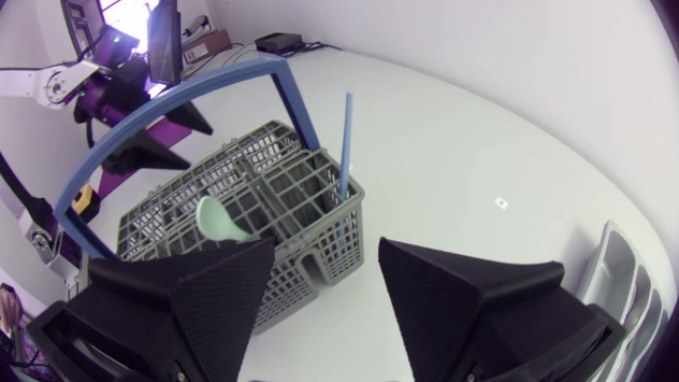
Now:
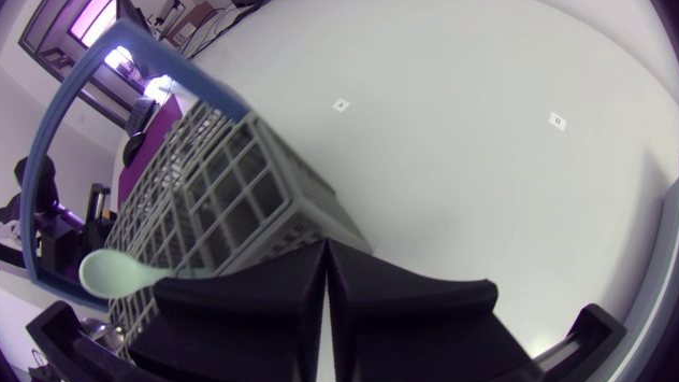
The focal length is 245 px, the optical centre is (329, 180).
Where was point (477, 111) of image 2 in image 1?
[444, 190]
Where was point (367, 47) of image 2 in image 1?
[372, 128]
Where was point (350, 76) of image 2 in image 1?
[356, 147]
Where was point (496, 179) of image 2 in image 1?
[450, 234]
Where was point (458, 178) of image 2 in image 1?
[424, 230]
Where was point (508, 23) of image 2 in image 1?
[482, 129]
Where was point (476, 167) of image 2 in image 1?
[437, 225]
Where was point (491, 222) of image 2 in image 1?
hidden
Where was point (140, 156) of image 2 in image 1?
hidden
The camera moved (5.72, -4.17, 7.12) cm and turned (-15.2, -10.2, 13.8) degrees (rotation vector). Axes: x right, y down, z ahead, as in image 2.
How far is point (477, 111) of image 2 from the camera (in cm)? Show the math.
In image 1: (444, 190)
Lens distortion: too large to triangulate
Estimated depth ~ 19.1 cm
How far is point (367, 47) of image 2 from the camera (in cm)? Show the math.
In image 1: (372, 128)
Lens distortion: too large to triangulate
Estimated depth ~ 29.2 cm
